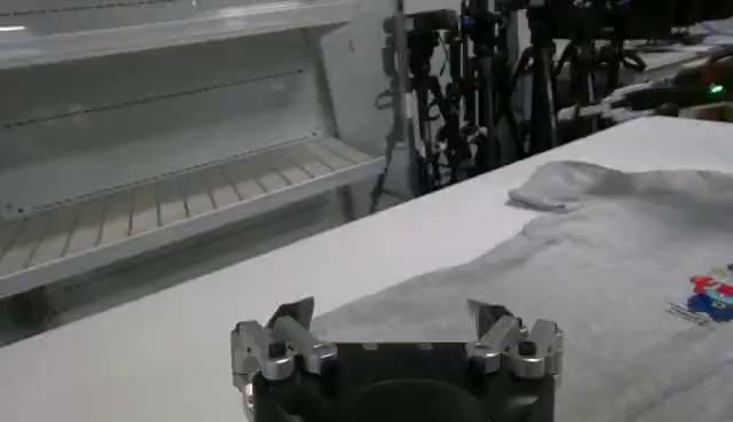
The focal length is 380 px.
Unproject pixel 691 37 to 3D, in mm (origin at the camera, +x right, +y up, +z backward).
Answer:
(1585, 875, -1843)

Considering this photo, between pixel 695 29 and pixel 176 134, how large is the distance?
264.3 centimetres

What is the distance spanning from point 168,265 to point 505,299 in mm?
1051

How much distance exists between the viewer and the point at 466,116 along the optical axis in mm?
1220

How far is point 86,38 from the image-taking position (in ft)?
2.04

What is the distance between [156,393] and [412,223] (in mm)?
342

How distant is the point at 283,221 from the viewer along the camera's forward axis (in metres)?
1.25

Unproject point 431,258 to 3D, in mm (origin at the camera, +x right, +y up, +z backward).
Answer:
(73, -49, -434)

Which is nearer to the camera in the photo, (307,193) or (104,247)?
(104,247)

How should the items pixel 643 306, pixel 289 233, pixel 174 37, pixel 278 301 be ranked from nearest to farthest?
pixel 643 306, pixel 278 301, pixel 174 37, pixel 289 233

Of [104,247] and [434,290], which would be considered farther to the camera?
[104,247]

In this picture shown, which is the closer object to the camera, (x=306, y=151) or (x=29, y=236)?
(x=29, y=236)

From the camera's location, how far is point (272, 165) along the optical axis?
41.48 inches

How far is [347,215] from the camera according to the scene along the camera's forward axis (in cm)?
136.4

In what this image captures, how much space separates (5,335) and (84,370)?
33.44 inches

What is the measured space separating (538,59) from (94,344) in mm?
1475

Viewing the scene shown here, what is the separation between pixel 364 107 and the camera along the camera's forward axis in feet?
4.24

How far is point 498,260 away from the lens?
1.355ft

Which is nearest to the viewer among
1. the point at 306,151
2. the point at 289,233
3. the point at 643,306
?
the point at 643,306

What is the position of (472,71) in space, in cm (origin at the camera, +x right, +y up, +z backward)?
(32.5, 44.8, -117.0)

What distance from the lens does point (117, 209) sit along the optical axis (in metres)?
0.90

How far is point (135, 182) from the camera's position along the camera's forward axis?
40.90 inches

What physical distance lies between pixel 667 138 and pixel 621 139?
7.1 cm
